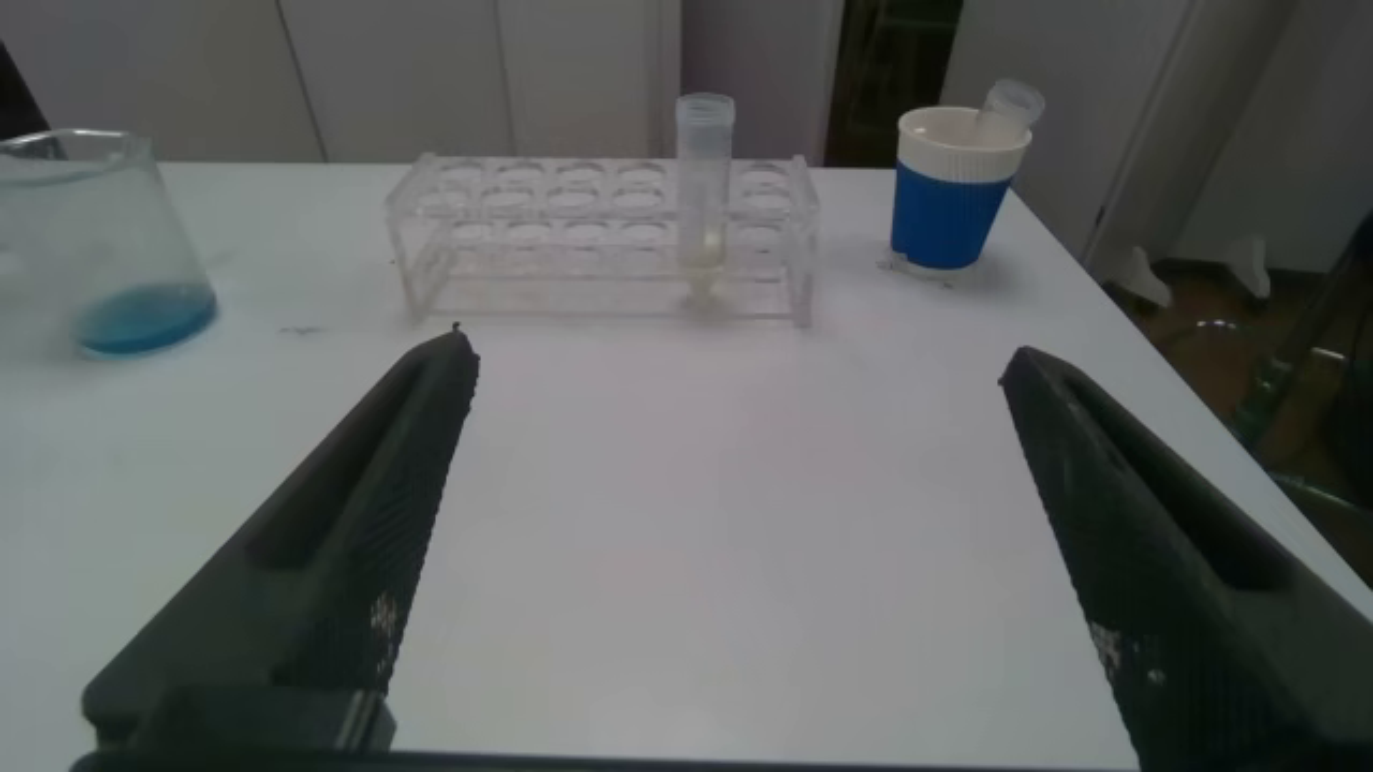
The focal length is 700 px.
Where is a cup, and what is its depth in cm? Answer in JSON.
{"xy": [960, 151], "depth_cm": 39.6}
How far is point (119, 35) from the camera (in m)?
1.139
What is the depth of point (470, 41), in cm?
126.0
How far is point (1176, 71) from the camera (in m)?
1.313
